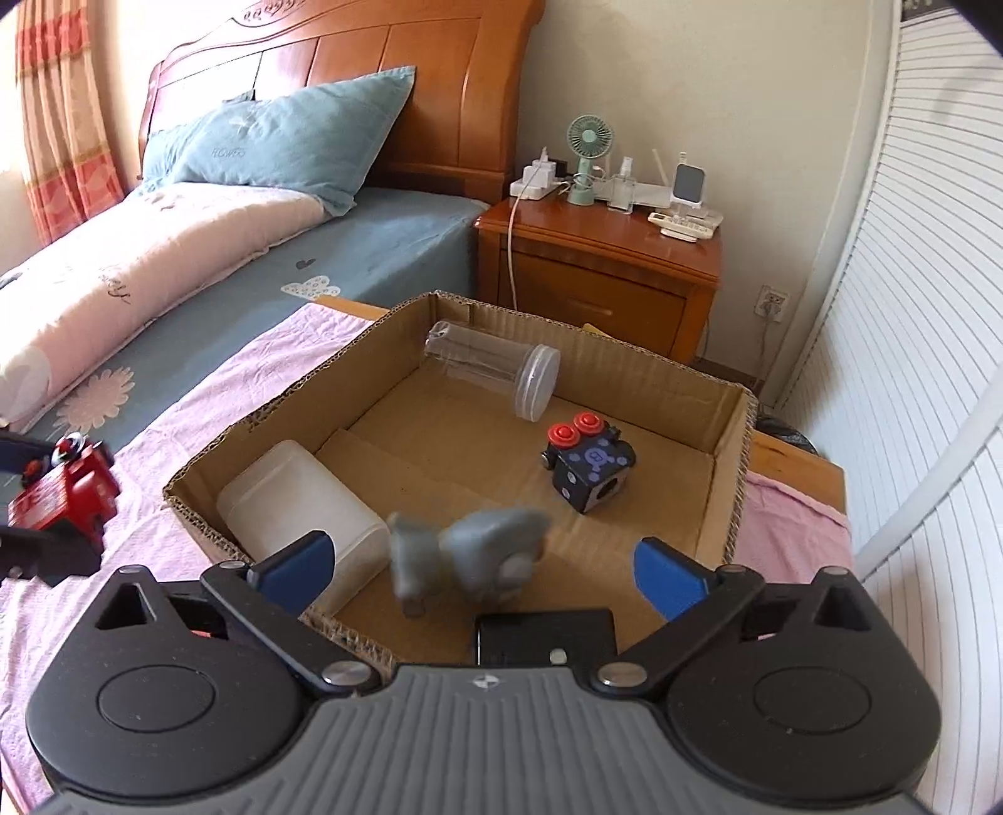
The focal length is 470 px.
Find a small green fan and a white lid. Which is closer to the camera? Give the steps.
Small green fan: at (590, 136), depth ≈ 83.4 cm
White lid: at (538, 377), depth ≈ 30.0 cm
Depths: 30.0 < 83.4
Closer to the camera: white lid
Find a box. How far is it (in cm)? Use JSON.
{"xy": [419, 442], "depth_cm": 31.1}
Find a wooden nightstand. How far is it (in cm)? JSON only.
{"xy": [600, 267], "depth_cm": 80.2}
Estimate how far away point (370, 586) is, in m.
0.228
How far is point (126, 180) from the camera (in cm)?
167.5
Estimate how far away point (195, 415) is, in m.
0.344
